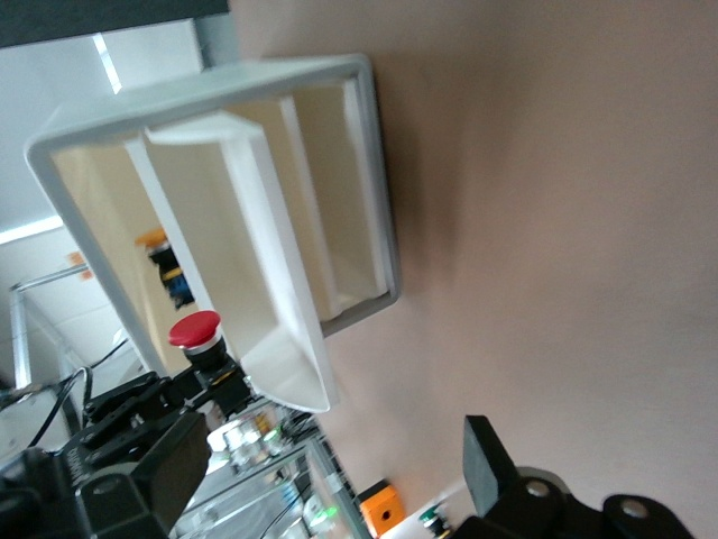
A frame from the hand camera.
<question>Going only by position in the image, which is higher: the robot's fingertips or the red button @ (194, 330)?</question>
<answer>the red button @ (194, 330)</answer>
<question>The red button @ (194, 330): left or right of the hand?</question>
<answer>left</answer>
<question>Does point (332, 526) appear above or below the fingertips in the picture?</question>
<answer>below</answer>
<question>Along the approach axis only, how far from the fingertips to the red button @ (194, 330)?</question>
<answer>approximately 214mm</answer>
